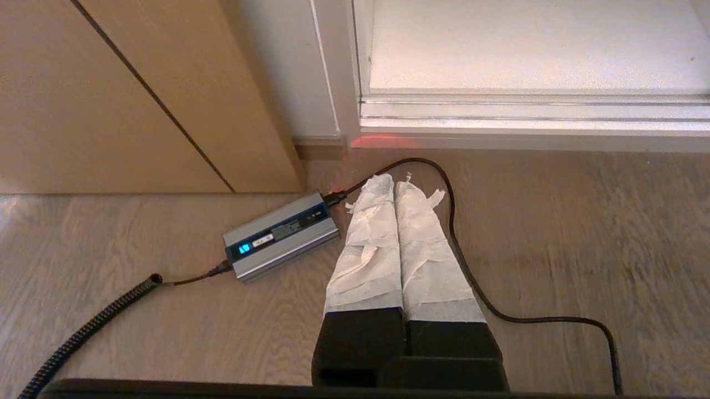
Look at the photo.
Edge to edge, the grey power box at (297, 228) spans 4.0 inches.
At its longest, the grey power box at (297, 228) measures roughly 8.2 inches.
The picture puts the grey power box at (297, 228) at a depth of 27.8 inches.
